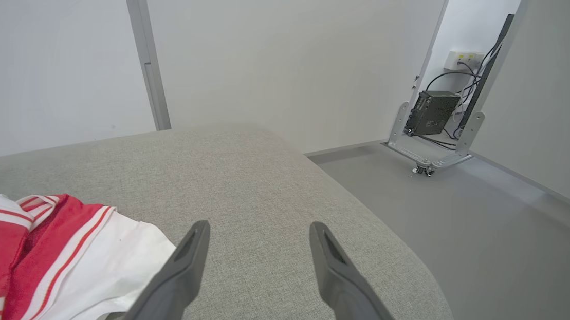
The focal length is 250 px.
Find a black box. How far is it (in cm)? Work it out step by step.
Pixel: (428, 110)
Edges: (421, 135), (442, 91)
Size in pixels = √((442 − 421)² + (135 − 91)²) = 49 px
True size ≈ 21.9 cm
Depth = focal length × true size / size in pixels = 250 × 21.9 / 49 = 111.7 cm
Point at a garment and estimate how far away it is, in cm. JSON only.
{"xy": [4, 267], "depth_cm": 18.3}
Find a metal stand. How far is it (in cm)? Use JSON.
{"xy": [434, 160], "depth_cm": 106.0}
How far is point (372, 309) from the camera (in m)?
0.064
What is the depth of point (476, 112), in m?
0.877
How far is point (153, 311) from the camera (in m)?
0.068
